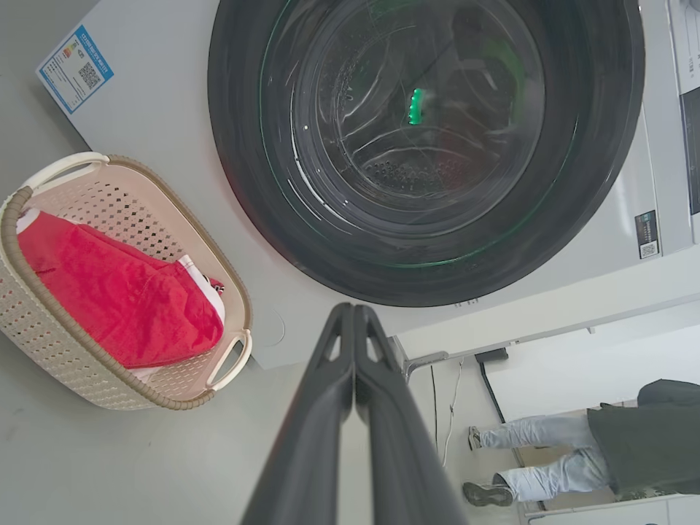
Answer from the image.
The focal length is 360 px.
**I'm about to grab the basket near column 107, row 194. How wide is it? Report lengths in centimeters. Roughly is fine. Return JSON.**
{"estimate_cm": 28}

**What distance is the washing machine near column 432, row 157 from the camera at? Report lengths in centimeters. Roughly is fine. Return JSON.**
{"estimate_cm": 46}

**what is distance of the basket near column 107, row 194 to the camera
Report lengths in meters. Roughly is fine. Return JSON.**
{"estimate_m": 0.41}

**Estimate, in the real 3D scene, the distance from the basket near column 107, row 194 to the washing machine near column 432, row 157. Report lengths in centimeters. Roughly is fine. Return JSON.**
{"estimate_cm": 40}

